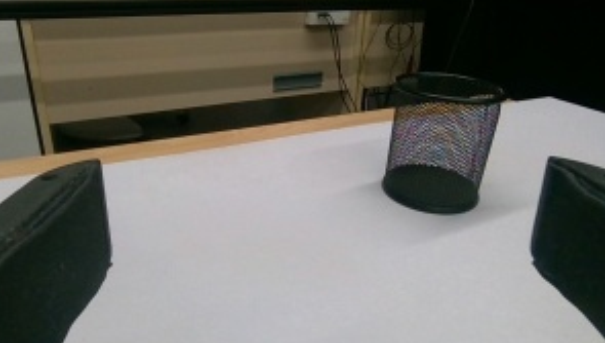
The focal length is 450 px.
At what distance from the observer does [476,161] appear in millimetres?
360

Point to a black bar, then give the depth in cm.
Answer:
[124,7], 100.0 cm

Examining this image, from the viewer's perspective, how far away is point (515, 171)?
46.1cm

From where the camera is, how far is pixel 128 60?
135.4 cm

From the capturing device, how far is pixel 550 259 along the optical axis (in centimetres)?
9.0

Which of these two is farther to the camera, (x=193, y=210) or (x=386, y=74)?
(x=386, y=74)

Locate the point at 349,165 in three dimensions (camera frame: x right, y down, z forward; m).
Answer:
(0.047, -0.007, 0.452)

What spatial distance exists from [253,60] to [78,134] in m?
0.866

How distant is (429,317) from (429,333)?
13 mm

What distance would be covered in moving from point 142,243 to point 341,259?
0.454ft

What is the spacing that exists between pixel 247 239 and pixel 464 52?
4.674 feet

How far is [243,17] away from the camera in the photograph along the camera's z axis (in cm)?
146.8

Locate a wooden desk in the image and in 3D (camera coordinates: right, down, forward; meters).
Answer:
[216, 56], at (-0.297, -0.395, 1.491)

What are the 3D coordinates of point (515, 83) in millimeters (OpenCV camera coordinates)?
(756, -316, 1617)

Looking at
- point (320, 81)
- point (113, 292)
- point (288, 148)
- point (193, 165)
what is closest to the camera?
point (113, 292)

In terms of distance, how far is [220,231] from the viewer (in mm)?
329

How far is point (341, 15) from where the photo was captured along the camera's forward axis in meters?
1.632

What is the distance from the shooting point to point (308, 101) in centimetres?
205.1

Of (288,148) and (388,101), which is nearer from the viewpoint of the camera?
(288,148)
